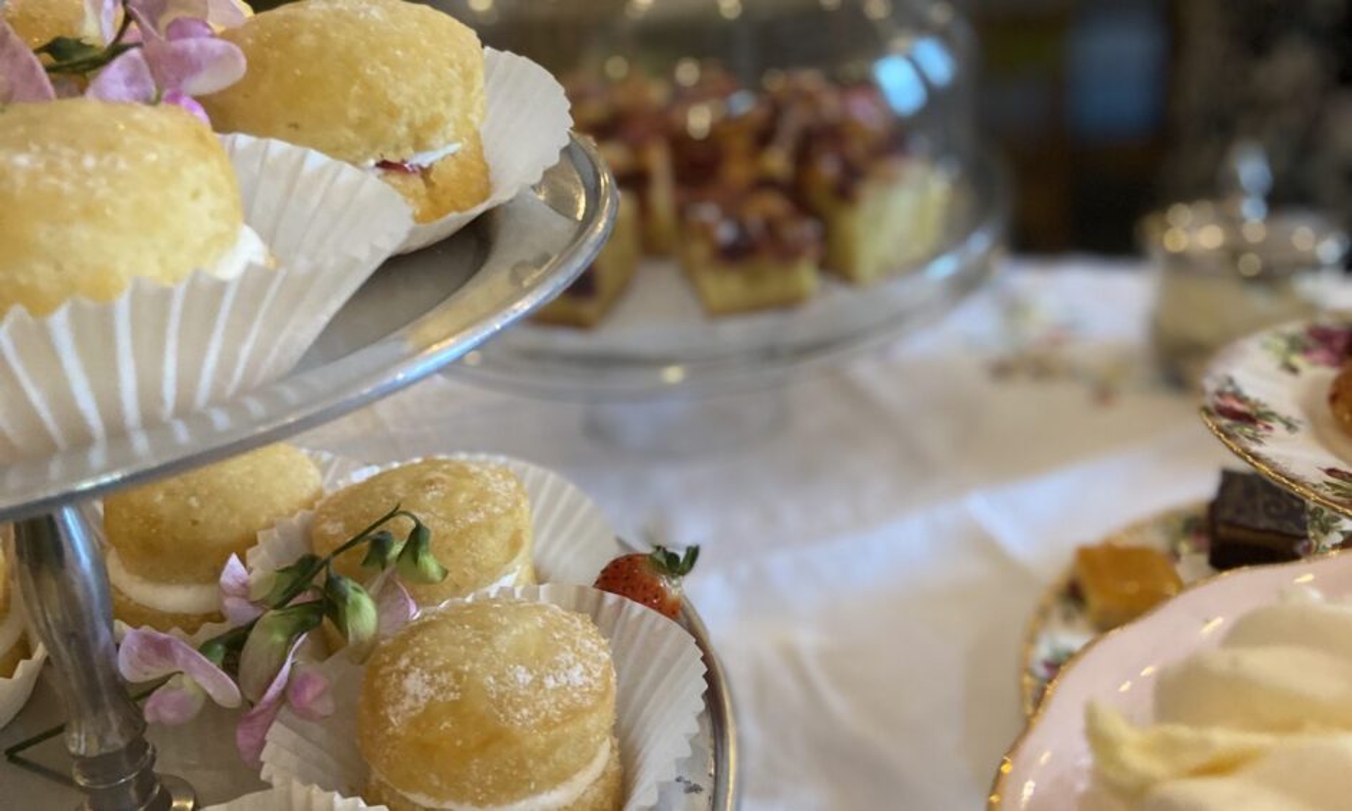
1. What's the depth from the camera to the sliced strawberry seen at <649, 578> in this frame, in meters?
About 0.417m from the camera.
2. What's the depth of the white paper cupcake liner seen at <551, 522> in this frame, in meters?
About 0.450m from the camera.
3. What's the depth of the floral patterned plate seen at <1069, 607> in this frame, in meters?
About 0.542m from the camera.
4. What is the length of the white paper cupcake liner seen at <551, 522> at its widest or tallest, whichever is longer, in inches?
Somewhere around 3.2in.
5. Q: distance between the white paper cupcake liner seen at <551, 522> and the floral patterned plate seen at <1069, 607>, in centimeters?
About 16.8cm, straight-line.
